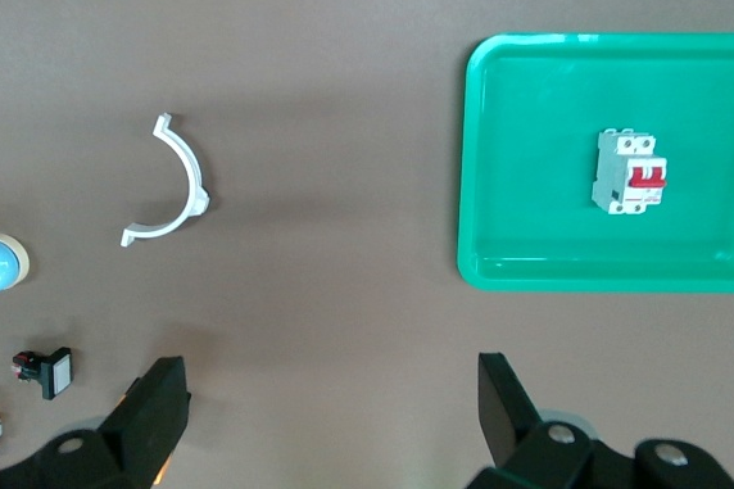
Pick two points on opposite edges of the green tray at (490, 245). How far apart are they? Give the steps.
True span ≈ 26.7 cm
Edges: (614, 34), (614, 291)
Apparent span = 291 − 34 = 257 px
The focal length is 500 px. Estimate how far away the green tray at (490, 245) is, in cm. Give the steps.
Depth = focal length × true span ÷ apparent span = 500 × 26.7 ÷ 257 = 51.9 cm
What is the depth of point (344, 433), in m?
0.614
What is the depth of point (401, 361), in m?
0.585
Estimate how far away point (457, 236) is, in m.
0.542
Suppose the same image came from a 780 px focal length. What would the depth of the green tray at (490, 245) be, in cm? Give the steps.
Depth = focal length × true span ÷ apparent span = 780 × 26.7 ÷ 257 = 81.0 cm
